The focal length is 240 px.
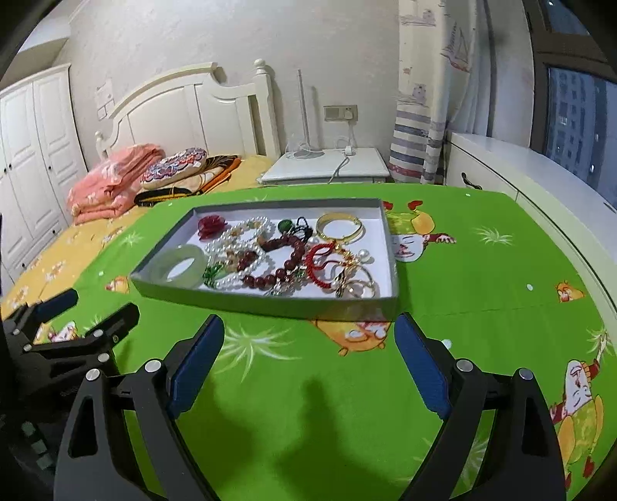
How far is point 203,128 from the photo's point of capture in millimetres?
1153

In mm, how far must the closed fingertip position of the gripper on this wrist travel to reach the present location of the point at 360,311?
66

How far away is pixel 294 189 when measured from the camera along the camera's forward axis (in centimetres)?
42.0

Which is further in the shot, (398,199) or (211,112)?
(211,112)

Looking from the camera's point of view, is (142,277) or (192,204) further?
(192,204)

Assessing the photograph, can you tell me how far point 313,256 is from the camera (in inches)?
10.22

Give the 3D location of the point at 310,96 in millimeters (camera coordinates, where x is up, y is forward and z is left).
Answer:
(819, 1039, 0)

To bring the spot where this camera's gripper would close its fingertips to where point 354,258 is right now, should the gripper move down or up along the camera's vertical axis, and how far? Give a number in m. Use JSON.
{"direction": "up", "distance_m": 0.032}

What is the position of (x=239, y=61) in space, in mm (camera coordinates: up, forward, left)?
(1041, 925, 382)

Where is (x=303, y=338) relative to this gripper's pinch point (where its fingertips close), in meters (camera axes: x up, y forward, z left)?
(-0.033, 0.058, 0.006)

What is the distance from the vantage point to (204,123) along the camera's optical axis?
1136 mm

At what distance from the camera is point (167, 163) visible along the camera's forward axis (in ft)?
3.085

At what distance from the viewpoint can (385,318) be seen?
18.6 centimetres

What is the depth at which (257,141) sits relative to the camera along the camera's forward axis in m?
1.201

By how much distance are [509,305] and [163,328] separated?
1.161ft

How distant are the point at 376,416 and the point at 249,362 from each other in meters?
0.105

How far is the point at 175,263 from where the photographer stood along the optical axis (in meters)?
0.280

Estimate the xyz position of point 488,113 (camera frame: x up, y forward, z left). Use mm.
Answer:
(496, 540, -624)

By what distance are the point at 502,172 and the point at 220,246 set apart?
56.5 cm

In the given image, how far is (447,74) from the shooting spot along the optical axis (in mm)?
457

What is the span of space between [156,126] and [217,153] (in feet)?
1.694

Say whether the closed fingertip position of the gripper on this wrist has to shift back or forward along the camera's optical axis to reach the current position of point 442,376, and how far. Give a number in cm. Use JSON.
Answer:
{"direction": "back", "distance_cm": 6.4}

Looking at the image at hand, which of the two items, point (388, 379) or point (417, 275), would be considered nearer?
point (388, 379)

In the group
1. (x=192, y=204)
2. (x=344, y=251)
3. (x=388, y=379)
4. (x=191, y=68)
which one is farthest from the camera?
(x=191, y=68)

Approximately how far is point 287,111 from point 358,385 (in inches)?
50.84

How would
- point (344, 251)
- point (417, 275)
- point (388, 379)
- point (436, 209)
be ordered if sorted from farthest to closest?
point (436, 209)
point (344, 251)
point (417, 275)
point (388, 379)

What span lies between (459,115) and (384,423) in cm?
84.1
